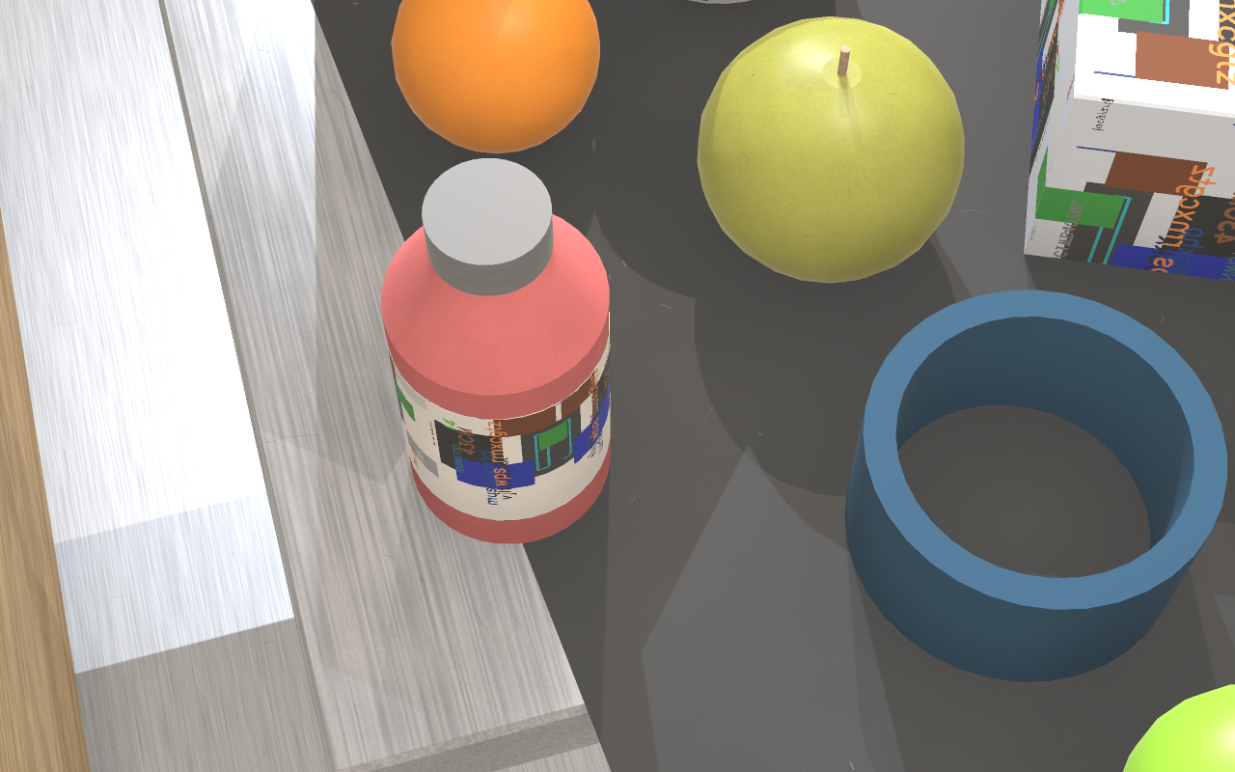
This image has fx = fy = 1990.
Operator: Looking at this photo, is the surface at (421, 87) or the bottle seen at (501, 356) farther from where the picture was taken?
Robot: It's the surface at (421, 87).
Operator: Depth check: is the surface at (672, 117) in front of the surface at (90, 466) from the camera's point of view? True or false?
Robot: True
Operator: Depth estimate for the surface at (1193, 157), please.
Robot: The depth is 54.4 centimeters.
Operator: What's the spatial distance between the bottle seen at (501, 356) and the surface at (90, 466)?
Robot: Straight line: 100.1 centimeters.
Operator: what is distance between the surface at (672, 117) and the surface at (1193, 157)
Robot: It comes to 16.2 centimeters.
